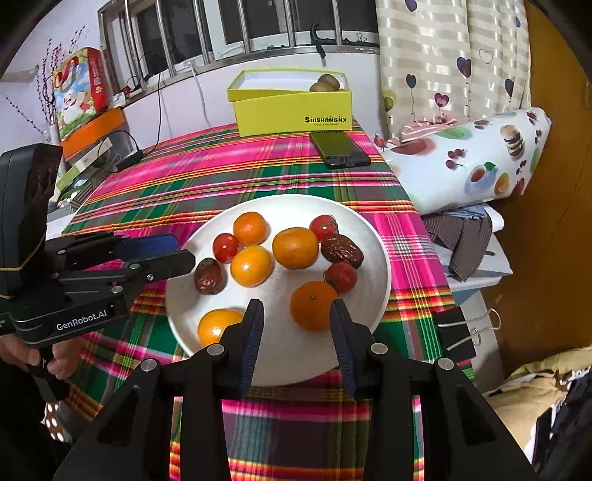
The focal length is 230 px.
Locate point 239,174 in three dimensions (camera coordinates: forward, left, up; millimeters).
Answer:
(355, 90, 122)

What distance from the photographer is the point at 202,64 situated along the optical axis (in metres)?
0.519

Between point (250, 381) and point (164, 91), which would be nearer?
point (250, 381)

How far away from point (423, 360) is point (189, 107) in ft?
2.874

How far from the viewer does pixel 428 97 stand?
479 mm

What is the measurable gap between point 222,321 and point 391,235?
0.184 metres

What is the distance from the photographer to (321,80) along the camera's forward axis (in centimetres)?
42.5

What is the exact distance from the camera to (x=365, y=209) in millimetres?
258

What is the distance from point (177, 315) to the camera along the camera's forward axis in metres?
0.164

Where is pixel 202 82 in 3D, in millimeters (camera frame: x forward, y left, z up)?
(554, 299, 543)

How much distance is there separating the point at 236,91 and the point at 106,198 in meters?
0.406

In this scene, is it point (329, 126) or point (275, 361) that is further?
point (329, 126)

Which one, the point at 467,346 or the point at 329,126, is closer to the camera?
the point at 467,346

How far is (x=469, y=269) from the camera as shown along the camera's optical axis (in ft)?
1.599

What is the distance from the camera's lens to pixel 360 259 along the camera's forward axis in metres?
0.188

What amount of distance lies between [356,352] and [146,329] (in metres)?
0.200

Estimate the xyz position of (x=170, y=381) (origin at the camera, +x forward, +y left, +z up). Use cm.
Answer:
(6.3, 4.5, -4.8)

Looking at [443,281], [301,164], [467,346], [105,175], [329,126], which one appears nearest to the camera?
[467,346]

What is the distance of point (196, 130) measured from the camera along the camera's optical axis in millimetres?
686

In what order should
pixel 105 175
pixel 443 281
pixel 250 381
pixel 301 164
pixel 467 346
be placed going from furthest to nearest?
1. pixel 105 175
2. pixel 301 164
3. pixel 443 281
4. pixel 467 346
5. pixel 250 381

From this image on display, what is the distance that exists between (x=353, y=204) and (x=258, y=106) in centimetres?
35.0

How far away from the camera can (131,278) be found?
11.1 cm

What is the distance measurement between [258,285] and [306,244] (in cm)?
5.4
